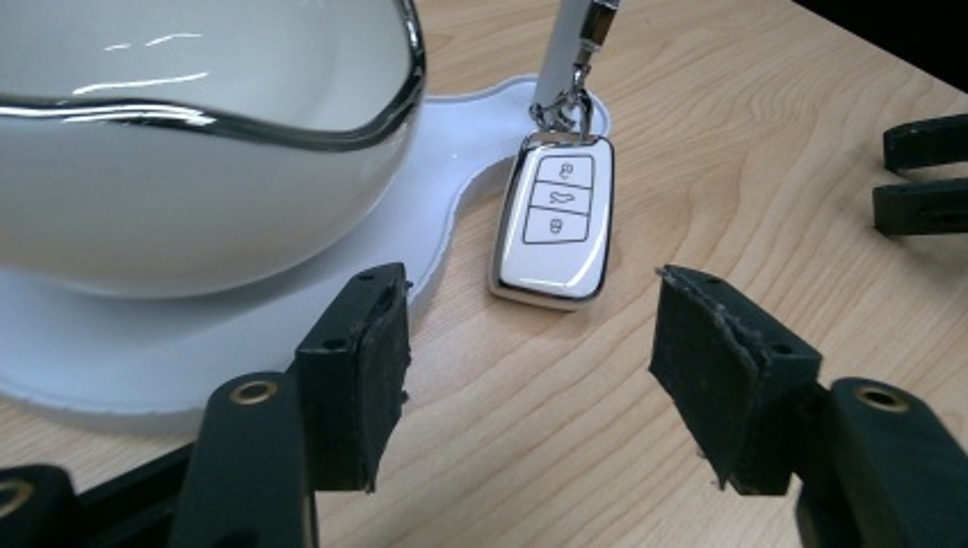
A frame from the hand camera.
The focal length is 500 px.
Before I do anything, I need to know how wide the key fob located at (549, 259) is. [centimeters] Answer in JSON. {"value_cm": 3.8}
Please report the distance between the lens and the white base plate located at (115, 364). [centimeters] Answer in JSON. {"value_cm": 13.5}
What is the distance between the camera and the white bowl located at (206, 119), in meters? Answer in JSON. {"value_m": 0.089}
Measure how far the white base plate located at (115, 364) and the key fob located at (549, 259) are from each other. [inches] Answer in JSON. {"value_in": 5.2}
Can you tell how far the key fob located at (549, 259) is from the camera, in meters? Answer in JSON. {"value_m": 0.172}
